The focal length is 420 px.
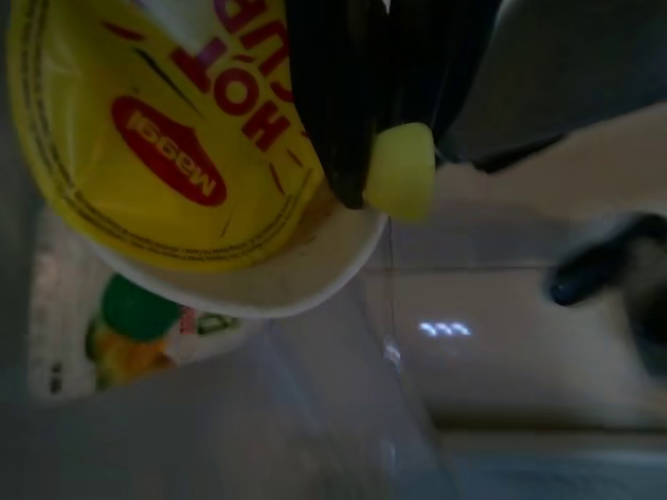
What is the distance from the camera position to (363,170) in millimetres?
79

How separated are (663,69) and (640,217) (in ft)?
1.90

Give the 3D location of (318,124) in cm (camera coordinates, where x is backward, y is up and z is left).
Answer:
(-7.4, 2.2, 0.3)

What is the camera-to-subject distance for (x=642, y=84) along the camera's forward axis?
16.3 centimetres

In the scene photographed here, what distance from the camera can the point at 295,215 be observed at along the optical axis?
0.11m

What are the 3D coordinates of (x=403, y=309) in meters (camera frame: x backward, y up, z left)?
(-0.687, -0.099, -0.116)

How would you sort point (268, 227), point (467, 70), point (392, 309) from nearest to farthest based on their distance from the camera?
1. point (467, 70)
2. point (268, 227)
3. point (392, 309)

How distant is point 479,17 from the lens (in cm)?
6.3

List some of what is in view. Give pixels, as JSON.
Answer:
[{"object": "noodle cup", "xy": [175, 154]}]

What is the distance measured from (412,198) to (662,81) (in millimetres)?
147

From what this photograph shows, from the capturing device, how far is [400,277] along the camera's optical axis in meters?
0.68

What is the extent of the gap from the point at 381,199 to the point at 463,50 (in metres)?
0.03

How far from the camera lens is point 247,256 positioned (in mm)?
102

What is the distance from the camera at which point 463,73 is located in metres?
0.07

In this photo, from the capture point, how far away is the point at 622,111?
7.11 inches

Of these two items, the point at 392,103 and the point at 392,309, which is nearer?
the point at 392,103

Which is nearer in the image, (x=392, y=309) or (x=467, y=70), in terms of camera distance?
(x=467, y=70)
